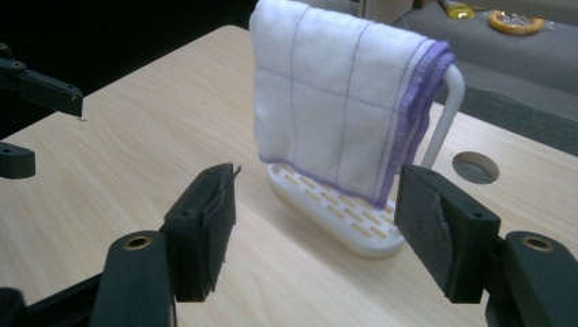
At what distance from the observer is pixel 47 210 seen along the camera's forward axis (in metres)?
0.35

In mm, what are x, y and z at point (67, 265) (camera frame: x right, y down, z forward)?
(-231, 106, 307)

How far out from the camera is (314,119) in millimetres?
220

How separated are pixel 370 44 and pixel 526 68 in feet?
5.99

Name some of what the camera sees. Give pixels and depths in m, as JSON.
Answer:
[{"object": "table", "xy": [475, 166], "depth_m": 0.355}]

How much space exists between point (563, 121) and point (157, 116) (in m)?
1.58

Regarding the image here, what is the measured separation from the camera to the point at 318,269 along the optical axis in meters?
0.28

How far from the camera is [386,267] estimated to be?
278mm

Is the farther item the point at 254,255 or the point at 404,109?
the point at 254,255

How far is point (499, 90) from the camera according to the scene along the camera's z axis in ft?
4.61

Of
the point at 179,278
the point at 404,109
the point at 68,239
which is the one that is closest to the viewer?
the point at 179,278

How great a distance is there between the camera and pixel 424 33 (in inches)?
70.59

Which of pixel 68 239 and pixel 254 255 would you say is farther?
pixel 68 239

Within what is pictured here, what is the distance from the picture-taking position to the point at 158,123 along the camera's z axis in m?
0.44

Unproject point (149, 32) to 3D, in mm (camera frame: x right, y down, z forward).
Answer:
(-534, -505, 1130)

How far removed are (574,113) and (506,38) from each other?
0.67 m

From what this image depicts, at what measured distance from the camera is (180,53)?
1.879 ft

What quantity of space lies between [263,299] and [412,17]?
7.055 ft
